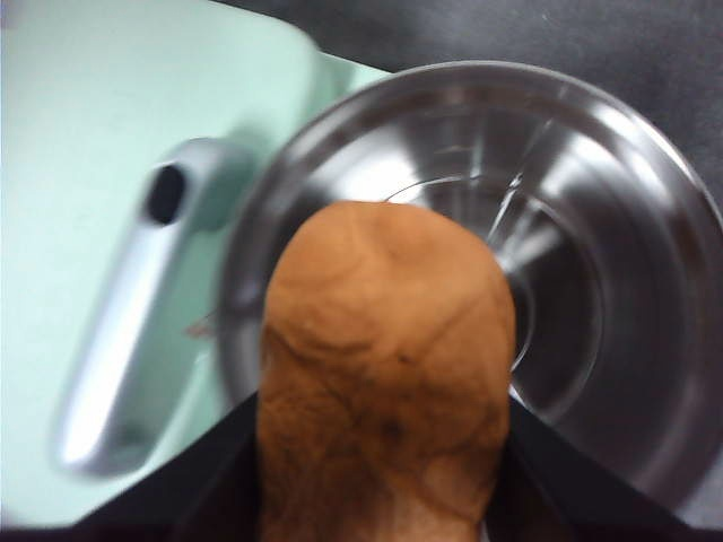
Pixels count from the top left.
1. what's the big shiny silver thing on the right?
It looks like a stainless steel bowl.
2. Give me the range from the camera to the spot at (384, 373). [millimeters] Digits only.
78
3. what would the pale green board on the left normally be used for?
It's normally used as a surface for cutting food on.
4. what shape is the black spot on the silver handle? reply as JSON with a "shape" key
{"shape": "oval"}
